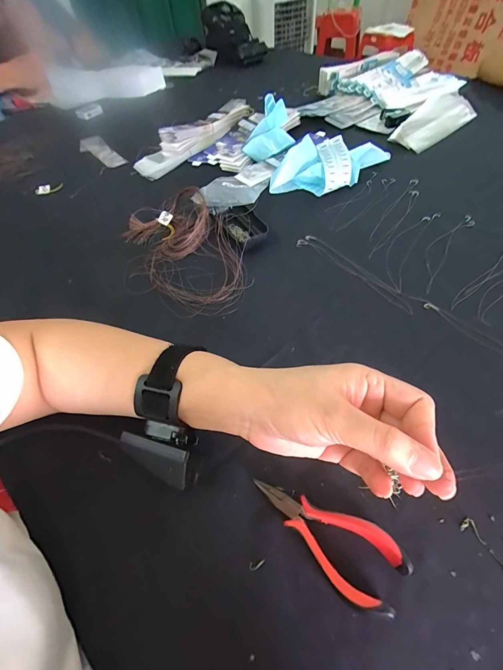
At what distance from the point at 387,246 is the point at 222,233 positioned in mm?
222

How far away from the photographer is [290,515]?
0.792 feet

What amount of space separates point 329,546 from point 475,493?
124 millimetres

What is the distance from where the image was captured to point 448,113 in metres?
0.611

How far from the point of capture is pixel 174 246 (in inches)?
17.85

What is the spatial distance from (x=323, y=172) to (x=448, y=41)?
2.468 metres

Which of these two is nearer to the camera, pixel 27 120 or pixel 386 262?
pixel 386 262

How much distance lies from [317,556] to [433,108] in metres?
0.779

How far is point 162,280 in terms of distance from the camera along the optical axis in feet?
1.336

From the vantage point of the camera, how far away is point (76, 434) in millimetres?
283

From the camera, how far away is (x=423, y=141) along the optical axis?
57.7 centimetres

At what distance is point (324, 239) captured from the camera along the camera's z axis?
0.442 metres

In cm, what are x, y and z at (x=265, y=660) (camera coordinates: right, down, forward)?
(0.9, 20.8, 20.1)

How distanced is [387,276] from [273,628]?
35.7 centimetres

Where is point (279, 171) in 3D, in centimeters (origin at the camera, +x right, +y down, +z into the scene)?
(4.5, -26.8, 51.3)

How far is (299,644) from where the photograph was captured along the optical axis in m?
0.202

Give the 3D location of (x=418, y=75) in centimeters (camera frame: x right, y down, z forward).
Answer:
(37.2, -58.0, 70.1)

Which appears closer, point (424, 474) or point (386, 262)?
point (424, 474)

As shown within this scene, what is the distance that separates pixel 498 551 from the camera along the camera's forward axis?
226 millimetres

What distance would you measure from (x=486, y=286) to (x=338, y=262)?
172 mm

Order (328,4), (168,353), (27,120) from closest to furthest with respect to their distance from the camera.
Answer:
(168,353) < (27,120) < (328,4)

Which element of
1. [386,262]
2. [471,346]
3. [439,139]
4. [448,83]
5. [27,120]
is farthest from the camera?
[27,120]
